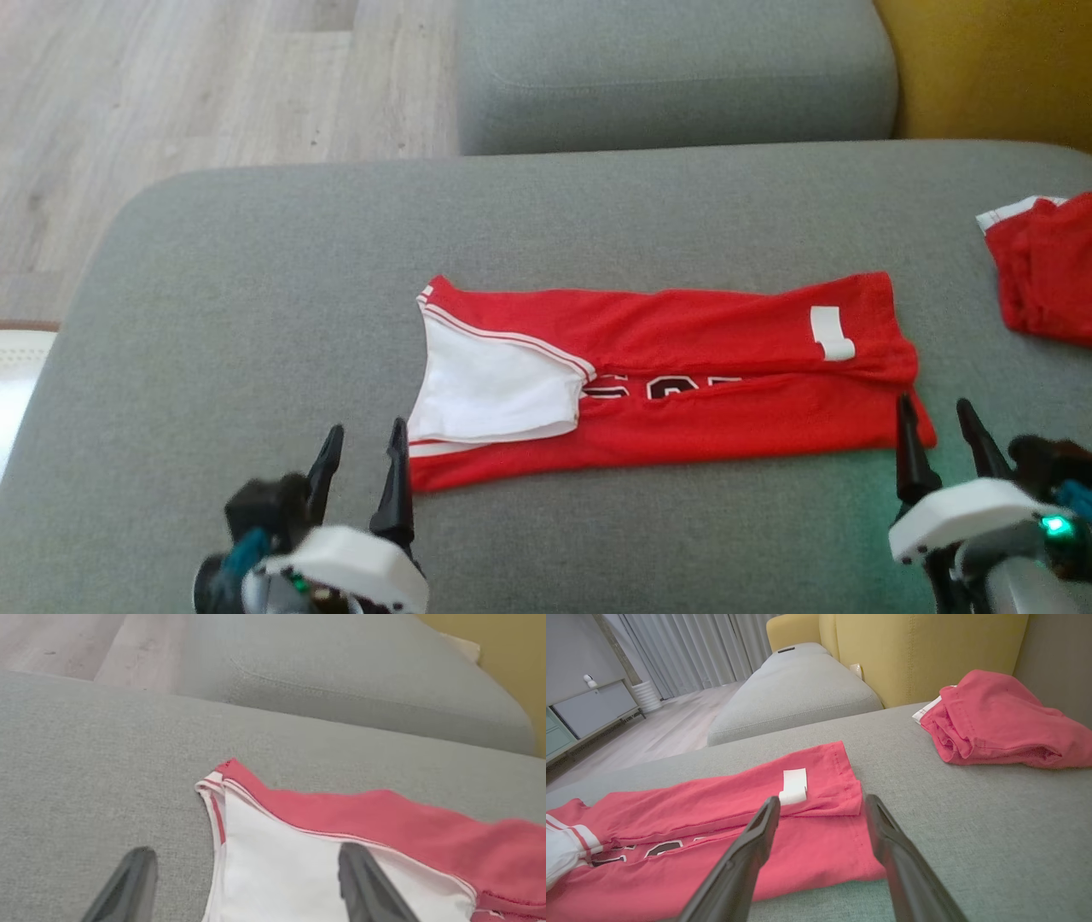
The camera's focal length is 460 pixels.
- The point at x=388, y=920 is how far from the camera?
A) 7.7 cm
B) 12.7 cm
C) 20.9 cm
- A
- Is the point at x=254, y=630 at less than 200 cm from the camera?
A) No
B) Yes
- B
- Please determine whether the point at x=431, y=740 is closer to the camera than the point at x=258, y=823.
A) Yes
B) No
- B
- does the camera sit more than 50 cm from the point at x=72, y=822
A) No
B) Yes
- A
